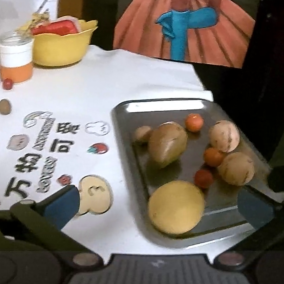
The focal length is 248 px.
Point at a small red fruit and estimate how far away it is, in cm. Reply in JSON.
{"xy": [6, 84], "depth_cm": 45.6}
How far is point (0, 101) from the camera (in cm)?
38.1
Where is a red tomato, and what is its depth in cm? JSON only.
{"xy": [203, 178], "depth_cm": 31.6}
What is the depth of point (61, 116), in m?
0.418
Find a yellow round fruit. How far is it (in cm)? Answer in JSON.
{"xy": [175, 207], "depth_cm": 23.6}
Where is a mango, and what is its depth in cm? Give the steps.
Pixel: (167, 143)
Opposite edges: (148, 154), (186, 131)
Size in pixels = √((186 − 148)² + (154 − 131)²) = 44 px
Physical size ≈ 6.2 cm
Depth = focal length × physical size / size in pixels = 248 × 6.2 / 44 = 34.9 cm
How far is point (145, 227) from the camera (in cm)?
25.9
